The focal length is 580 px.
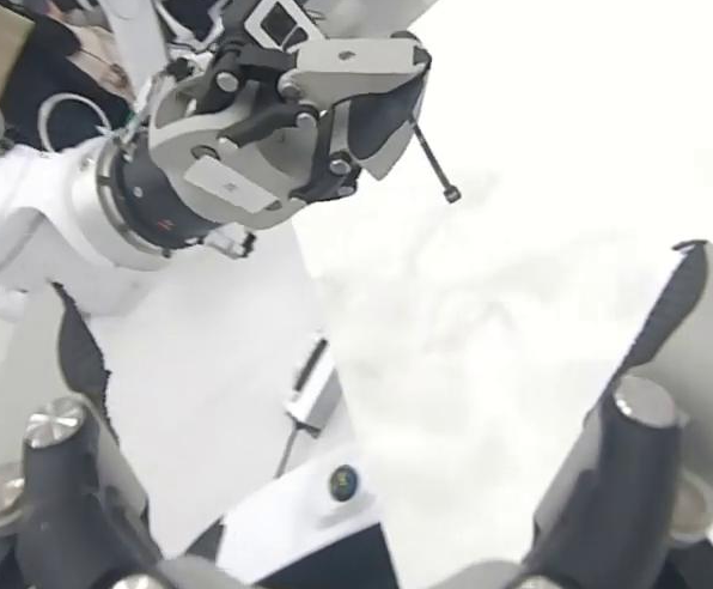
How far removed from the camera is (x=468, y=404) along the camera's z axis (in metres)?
0.34

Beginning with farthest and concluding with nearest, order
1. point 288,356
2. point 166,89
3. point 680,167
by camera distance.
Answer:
point 288,356, point 680,167, point 166,89

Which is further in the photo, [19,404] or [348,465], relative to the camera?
[348,465]

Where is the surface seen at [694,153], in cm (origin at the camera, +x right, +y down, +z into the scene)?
(19.9, -8.4, 30.9)

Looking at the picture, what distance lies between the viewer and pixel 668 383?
0.08m

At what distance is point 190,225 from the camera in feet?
0.86

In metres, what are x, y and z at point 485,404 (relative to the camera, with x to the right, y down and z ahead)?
(0.080, 0.062, 0.332)

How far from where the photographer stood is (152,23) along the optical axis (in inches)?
60.62

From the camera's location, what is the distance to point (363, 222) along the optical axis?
0.47 metres

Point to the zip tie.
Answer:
(434, 168)

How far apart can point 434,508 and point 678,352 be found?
10.61 inches

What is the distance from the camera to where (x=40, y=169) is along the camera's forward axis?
287mm

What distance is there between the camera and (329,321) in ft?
1.45

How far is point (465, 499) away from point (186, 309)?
184.5cm

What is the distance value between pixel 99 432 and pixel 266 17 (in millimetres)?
258

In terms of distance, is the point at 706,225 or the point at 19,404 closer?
the point at 19,404

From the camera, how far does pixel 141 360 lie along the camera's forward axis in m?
2.12

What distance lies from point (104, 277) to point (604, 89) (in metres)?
0.34
